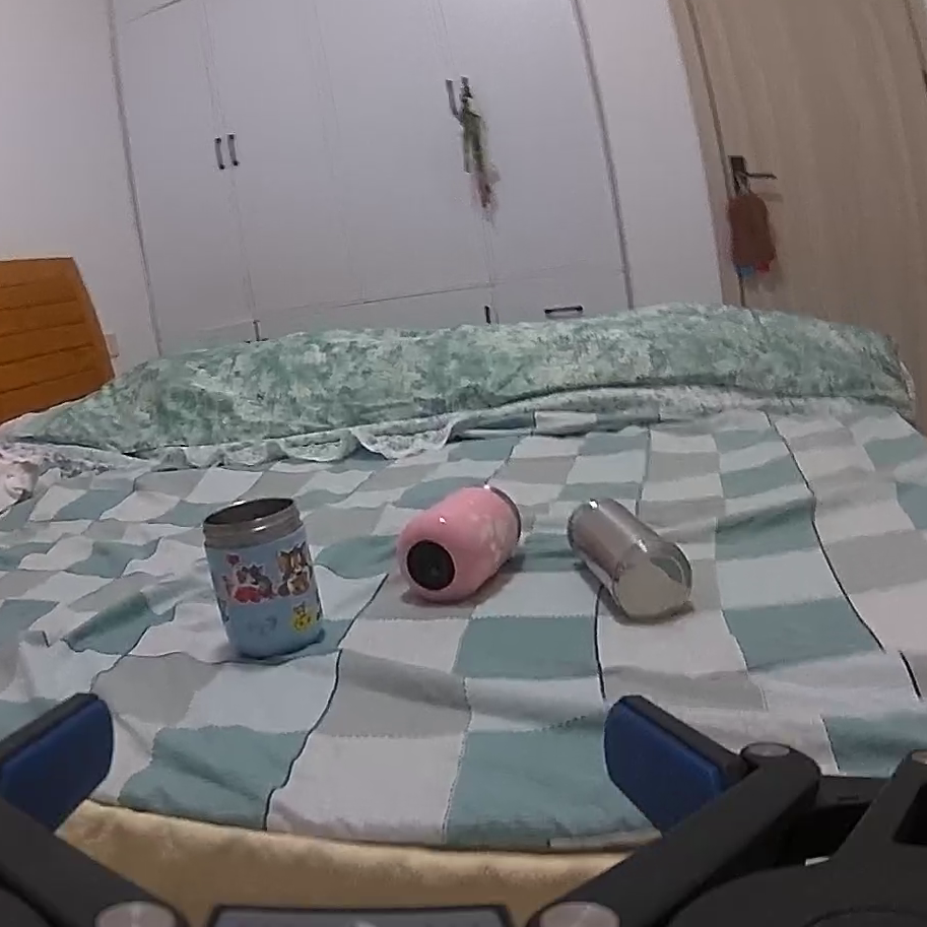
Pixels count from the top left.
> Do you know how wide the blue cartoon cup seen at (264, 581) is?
8 centimetres
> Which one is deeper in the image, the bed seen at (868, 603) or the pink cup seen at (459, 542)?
The pink cup
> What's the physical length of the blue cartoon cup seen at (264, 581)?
13 centimetres
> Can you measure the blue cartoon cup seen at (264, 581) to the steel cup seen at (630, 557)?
28 centimetres
